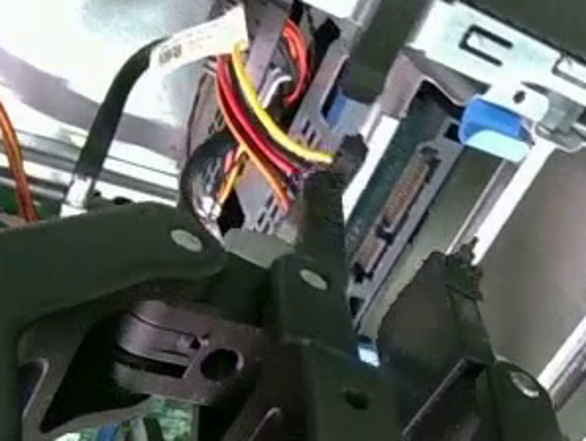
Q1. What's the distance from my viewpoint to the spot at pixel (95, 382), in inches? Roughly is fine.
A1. 4 in.

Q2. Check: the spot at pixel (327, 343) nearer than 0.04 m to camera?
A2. No.

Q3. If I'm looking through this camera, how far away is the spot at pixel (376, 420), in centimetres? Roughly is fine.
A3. 9 cm.

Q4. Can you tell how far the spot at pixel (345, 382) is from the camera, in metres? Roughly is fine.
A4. 0.09 m.

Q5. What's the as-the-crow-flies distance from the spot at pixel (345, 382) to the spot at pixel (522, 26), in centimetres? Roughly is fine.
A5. 10 cm.

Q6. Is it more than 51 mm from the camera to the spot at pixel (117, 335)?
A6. Yes.

